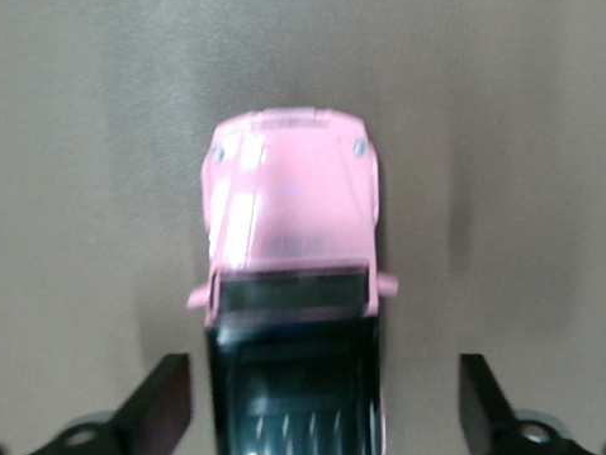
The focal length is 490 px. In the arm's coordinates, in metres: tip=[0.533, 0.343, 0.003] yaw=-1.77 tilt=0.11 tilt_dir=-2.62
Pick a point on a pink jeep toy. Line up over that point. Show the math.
Pink jeep toy: pixel (289, 295)
Where the gripper would land: (325, 366)
Offset right in the picture ≈ -0.008 m
Offset up in the picture ≈ 0.035 m
Picture right, in the arm's axes = (cos(yaw), sin(yaw)) = (cos(-1.77), sin(-1.77)) = (-0.198, -0.980)
Picture up, in the arm's axes = (-sin(yaw), cos(yaw)) = (0.980, -0.198)
Move = offset right · picture right + offset up · picture up = -0.008 · (-0.198, -0.980) + 0.035 · (0.980, -0.198) = (0.036, 0.001) m
Target = tip + move = (0.533, 0.343) + (0.036, 0.001) = (0.569, 0.344) m
Distance to move = √(0.036² + 0.001²) = 0.036 m
Lined up before moving (within 0.02 m)? 0.036 ≥ 0.02, so no
